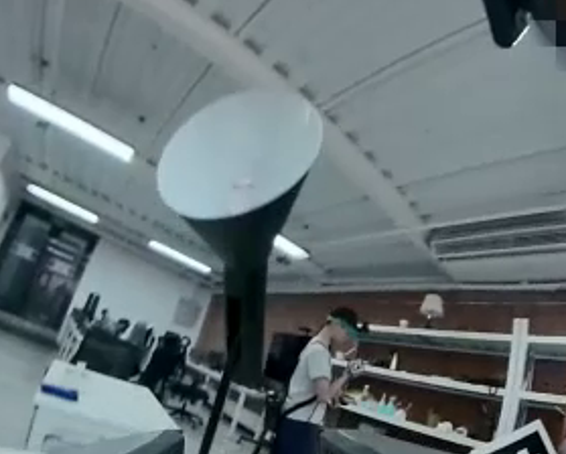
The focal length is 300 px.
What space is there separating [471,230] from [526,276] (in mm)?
787

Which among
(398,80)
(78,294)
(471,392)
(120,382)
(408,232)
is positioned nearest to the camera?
(120,382)

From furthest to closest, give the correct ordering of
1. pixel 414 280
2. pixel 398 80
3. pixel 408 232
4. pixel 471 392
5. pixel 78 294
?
1. pixel 78 294
2. pixel 414 280
3. pixel 408 232
4. pixel 471 392
5. pixel 398 80

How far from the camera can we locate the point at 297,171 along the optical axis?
22.5 centimetres

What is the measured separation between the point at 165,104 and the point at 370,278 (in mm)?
3194

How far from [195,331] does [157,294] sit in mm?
901

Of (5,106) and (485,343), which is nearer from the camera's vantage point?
(485,343)

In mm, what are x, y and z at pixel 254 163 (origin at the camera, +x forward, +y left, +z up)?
(247, 22, 51)

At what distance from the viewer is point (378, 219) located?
3102 mm

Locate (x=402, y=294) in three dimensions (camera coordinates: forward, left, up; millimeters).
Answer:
(3629, -1484, -799)

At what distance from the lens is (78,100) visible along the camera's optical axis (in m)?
2.524

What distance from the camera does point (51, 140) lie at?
325.2 centimetres

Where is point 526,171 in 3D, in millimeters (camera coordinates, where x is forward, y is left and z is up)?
(1937, -1717, 451)

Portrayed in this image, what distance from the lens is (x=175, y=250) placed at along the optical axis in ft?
15.881

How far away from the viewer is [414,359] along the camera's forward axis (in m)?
2.971

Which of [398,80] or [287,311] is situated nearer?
[398,80]

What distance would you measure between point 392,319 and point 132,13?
12.531ft

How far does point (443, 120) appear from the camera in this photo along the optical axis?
1.877 m

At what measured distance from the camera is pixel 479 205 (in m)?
2.423

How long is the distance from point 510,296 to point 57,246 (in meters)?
6.127

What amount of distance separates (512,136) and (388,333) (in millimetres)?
2031

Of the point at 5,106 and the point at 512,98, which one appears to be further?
the point at 5,106

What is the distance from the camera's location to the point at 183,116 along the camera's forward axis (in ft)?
8.196
